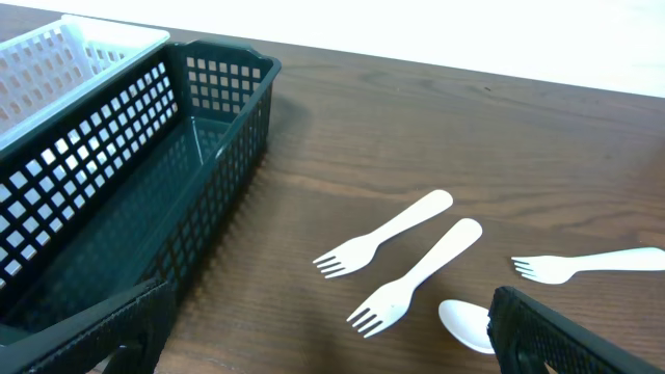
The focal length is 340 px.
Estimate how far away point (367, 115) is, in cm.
43.1
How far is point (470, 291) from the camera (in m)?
0.263
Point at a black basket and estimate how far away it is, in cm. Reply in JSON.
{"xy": [126, 176], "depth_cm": 30.7}
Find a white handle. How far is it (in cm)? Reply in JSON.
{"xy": [434, 203], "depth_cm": 32.8}
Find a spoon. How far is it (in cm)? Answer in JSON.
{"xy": [462, 316], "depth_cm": 24.6}
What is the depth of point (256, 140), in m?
0.320
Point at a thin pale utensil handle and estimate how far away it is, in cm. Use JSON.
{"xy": [640, 259], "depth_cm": 29.9}
